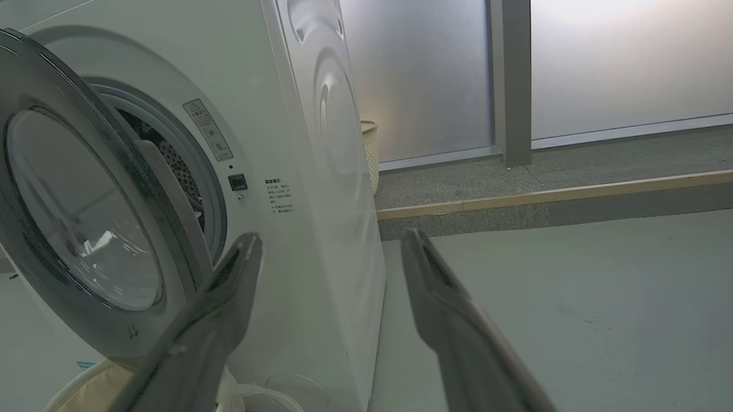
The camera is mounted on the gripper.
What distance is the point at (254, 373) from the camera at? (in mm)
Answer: 597 mm
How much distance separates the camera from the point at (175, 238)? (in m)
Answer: 0.300 m
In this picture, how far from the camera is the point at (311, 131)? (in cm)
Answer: 48.2 cm
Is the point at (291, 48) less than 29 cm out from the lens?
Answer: no
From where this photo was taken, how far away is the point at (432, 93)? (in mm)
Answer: 1296 mm
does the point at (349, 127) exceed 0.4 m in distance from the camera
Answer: yes
